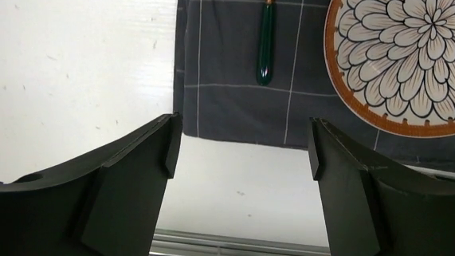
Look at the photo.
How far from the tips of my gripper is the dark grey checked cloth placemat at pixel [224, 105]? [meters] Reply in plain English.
Straight-line range from the fingertips to the dark grey checked cloth placemat: 0.186 metres.

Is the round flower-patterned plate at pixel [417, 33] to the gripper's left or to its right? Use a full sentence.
Horizontally, the round flower-patterned plate is offset from the gripper to the right.

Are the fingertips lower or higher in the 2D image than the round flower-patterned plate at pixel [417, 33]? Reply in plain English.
The fingertips are lower in the 2D image.

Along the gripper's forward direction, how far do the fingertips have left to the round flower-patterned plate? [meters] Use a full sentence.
The approach depth from the fingertips to the round flower-patterned plate is about 0.140 metres.

